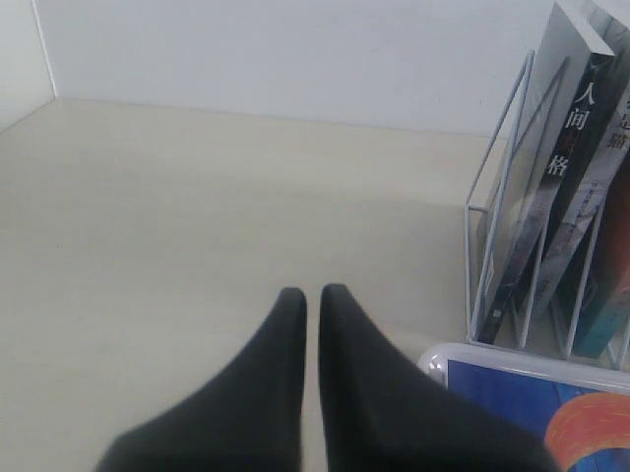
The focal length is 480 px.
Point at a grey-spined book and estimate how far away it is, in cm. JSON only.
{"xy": [574, 56], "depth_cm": 27.0}
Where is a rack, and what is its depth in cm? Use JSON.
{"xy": [563, 336], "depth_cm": 35.6}
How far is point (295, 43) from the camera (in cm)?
62.4
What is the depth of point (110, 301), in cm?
37.7
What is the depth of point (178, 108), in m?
0.705
